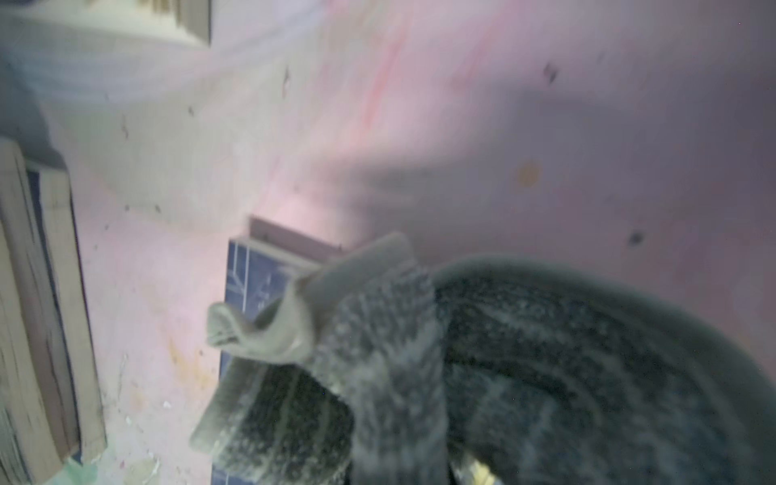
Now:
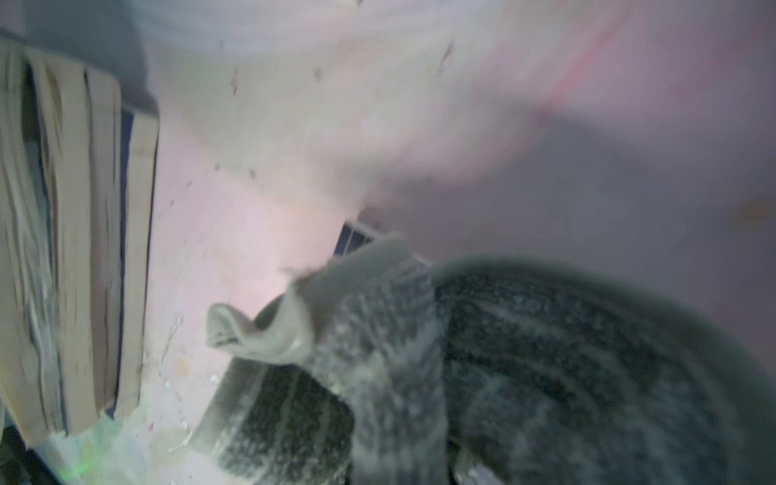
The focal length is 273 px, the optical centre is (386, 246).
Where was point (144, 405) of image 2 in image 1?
[112, 444]
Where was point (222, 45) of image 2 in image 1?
[108, 95]
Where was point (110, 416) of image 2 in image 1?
[78, 461]
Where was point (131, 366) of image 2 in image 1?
[90, 409]
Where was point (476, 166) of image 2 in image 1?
[329, 171]
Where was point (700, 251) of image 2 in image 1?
[501, 212]
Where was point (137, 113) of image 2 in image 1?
[42, 170]
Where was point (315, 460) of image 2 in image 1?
on the gripper
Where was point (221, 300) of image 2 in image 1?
[157, 328]
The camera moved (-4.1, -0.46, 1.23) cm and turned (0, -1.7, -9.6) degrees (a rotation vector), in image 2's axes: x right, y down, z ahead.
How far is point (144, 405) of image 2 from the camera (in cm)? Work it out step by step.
In image 1: (112, 444)
Lens distortion: small, but non-square pixels can throw off triangulation
Depth ≈ 18.5 cm
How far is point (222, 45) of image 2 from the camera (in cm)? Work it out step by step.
In image 1: (108, 95)
Lens distortion: small, but non-square pixels can throw off triangulation
Depth ≈ 11.4 cm
